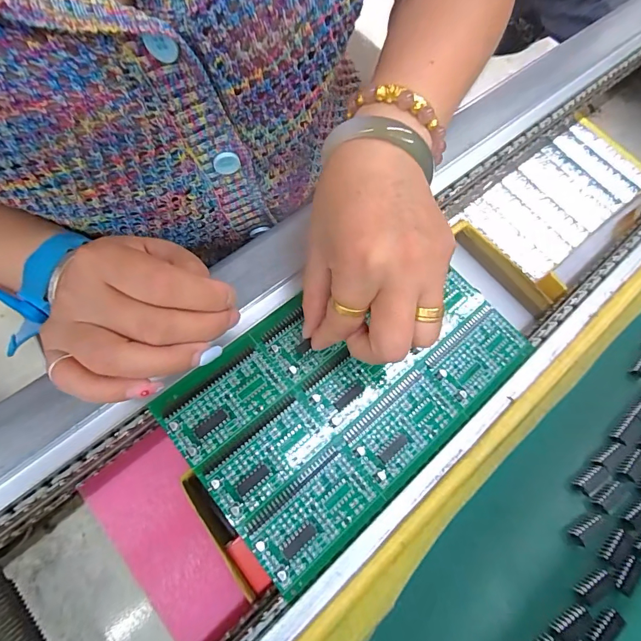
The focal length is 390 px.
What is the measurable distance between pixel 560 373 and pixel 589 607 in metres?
0.120

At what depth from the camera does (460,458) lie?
222mm

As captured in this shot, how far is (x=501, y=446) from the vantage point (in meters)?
0.218

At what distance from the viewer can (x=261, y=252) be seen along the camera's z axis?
25.5cm

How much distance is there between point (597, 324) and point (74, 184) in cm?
33.7

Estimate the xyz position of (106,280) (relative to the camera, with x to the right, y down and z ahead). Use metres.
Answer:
(-0.096, -0.018, 0.176)

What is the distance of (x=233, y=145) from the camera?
9.71 inches

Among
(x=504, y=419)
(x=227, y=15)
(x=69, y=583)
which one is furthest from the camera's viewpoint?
(x=69, y=583)

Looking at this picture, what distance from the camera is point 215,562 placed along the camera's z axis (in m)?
0.276

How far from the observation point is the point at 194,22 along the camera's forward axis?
188 millimetres

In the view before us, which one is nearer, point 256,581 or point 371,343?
point 371,343

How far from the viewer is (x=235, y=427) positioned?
0.732 ft

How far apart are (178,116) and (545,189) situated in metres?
0.401

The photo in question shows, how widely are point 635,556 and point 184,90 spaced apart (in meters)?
0.343

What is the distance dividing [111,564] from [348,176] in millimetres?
307

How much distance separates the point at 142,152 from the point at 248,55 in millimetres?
79

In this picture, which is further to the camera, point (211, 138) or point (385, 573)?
point (211, 138)

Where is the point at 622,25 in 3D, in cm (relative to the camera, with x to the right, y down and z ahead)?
(29.9, -29.3, 39.1)

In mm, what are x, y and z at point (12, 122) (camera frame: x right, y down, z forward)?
(-146, -94, 187)

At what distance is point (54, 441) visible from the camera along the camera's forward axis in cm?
20.3

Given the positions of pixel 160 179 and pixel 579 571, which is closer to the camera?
pixel 579 571

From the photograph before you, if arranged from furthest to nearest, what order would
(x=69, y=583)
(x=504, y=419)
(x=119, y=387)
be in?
(x=69, y=583) → (x=504, y=419) → (x=119, y=387)

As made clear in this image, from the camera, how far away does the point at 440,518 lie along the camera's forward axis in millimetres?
204
